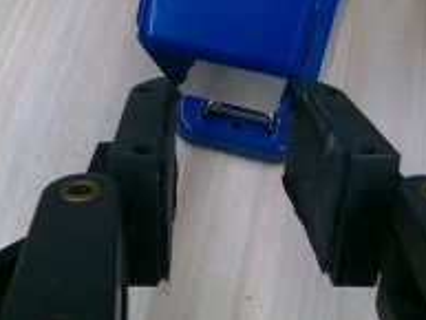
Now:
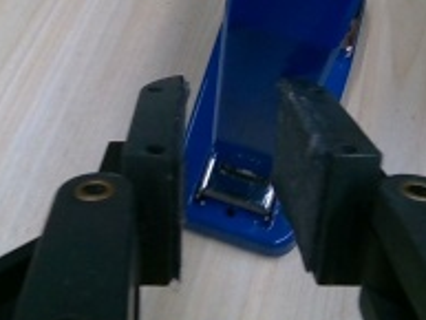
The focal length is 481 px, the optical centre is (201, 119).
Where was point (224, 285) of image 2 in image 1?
[235, 192]
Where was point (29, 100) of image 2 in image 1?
[39, 40]
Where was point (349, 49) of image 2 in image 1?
out of view
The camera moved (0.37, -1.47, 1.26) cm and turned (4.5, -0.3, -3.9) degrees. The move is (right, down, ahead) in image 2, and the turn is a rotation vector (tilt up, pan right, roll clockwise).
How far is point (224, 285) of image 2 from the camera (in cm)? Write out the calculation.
In image 1: (235, 192)
Lens distortion: small
With the camera's turn undone = (235, 192) rotated by (-4.5, 0.3, 3.9) degrees = (232, 233)
Disparity in y = 233 - 285 = -52 px
Pixels from centre = 233 - 119 = 114 px
Depth = (focal length * move down - pixels from centre * move ahead) / disparity = (481 * (-1.47) - 114 * 1.26) / (-52) = (-707.07 - 143.64) / (-52) = -850.71 / (-52) = 16.4 cm
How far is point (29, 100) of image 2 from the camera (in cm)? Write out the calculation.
In image 1: (39, 40)
Lens distortion: small
With the camera's turn undone = (39, 40) rotated by (-4.5, 0.3, 3.9) degrees = (48, 68)
Disparity in y = 68 - 100 = -32 px
Pixels from centre = 68 - 119 = -51 px
Depth = (focal length * move down - pixels from centre * move ahead) / disparity = (481 * (-1.47) - (-51) * 1.26) / (-32) = (-707.07 - (-64.26)) / (-32) = -642.81 / (-32) = 20.1 cm
